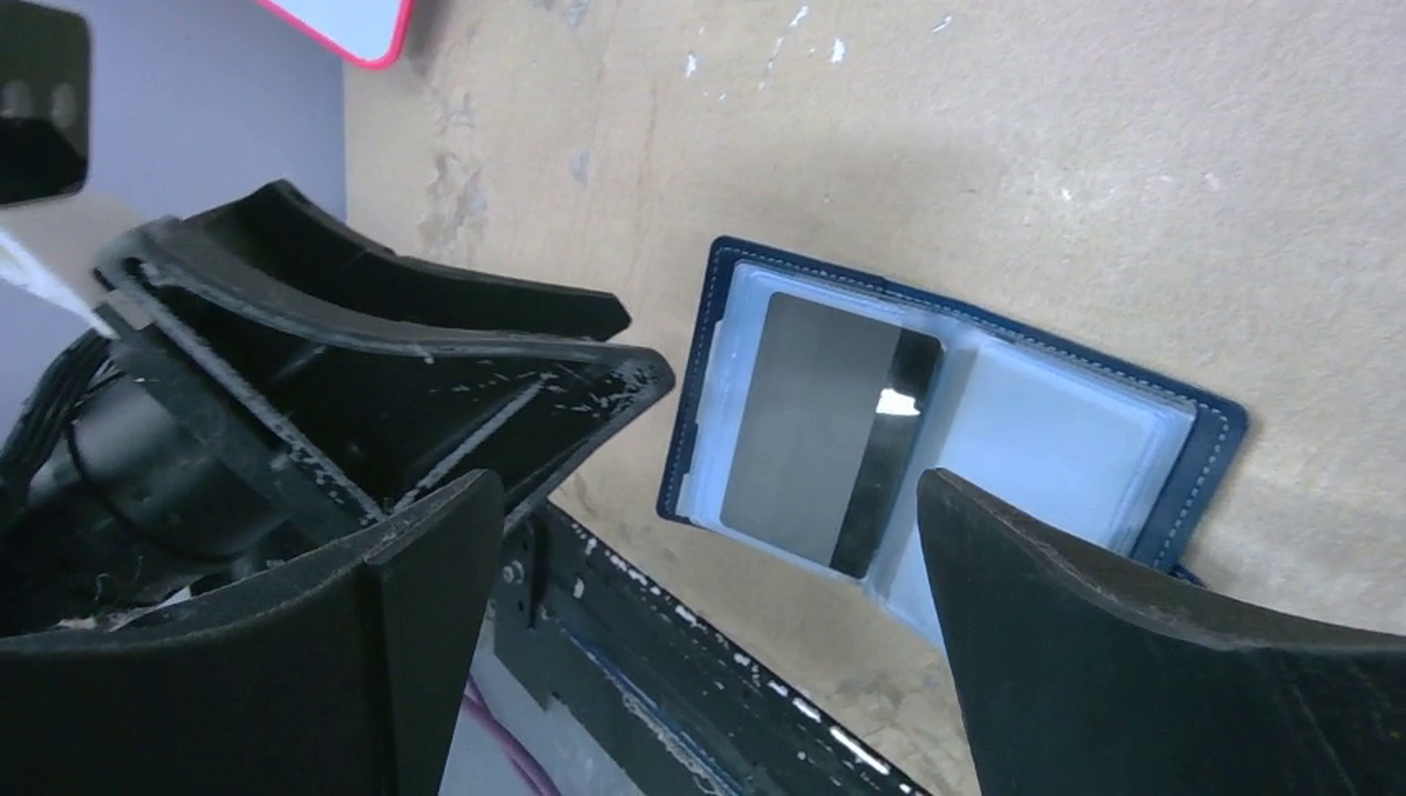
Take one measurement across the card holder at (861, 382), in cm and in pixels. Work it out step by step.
Physical size ~ 9.7 cm
Edge pixels: (882, 602), (989, 311)
Size in the image = sqrt((989 - 882)**2 + (602 - 311)**2) = 310 px
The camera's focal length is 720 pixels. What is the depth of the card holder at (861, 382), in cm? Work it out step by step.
Depth = focal length * physical size / size in the image = 720 * 9.7 / 310 = 22.5 cm
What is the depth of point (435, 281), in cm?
23.4
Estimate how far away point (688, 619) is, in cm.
32.4
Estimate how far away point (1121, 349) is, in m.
0.182
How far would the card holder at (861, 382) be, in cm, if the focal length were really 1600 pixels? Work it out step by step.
Depth = focal length * physical size / size in the image = 1600 * 9.7 / 310 = 50.1 cm
